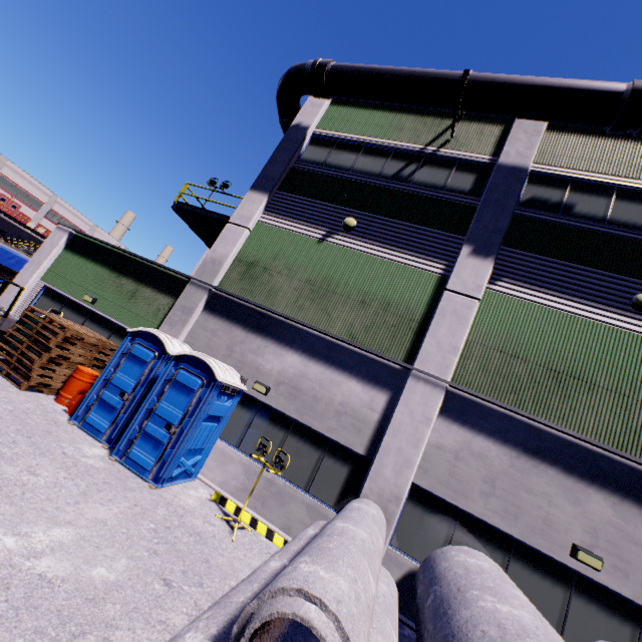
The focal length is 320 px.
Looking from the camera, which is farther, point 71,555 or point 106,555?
point 106,555

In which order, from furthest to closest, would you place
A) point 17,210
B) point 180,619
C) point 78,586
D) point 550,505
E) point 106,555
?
1. point 17,210
2. point 550,505
3. point 106,555
4. point 180,619
5. point 78,586

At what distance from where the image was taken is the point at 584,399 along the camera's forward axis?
24.8 feet

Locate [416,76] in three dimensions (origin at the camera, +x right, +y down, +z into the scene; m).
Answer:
(3.09, -7.88, 10.36)

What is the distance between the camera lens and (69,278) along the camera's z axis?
13000 mm

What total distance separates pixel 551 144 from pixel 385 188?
17.4ft

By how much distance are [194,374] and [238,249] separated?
5.38 m

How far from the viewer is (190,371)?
7.77 meters

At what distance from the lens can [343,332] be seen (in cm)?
951

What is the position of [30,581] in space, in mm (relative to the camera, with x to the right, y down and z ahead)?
(-3226, 2892, 3566)

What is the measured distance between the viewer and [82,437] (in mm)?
7652

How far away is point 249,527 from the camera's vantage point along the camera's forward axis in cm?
744

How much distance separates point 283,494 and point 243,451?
1.61 metres

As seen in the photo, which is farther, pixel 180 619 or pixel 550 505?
pixel 550 505

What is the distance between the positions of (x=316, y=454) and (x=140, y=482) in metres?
4.10

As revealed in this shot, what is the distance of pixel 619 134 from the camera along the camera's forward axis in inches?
389

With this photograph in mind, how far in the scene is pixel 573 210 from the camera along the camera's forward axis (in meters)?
9.46

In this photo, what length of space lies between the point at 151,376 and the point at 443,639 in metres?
7.64

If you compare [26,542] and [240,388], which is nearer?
[26,542]

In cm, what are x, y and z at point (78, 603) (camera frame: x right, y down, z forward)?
(-271, 316, 359)

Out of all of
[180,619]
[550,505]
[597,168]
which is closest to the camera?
[180,619]

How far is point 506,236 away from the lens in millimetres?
9492

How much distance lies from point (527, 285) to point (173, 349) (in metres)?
9.75
